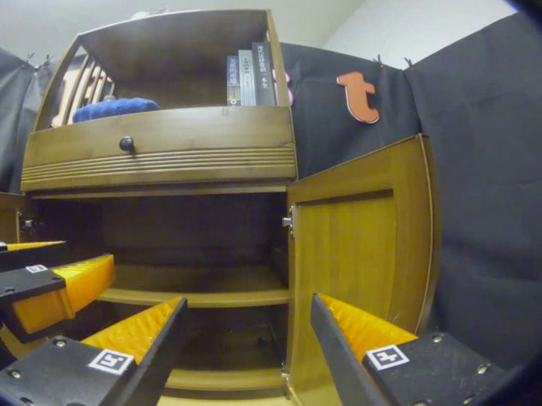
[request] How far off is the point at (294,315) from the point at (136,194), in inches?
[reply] Just about 13.4 inches.
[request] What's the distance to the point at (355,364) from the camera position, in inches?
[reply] The camera is 2.7 inches from the point at (355,364).
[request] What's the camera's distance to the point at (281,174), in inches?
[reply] 14.4 inches or so.
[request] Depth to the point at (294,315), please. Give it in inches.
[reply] 13.7 inches.
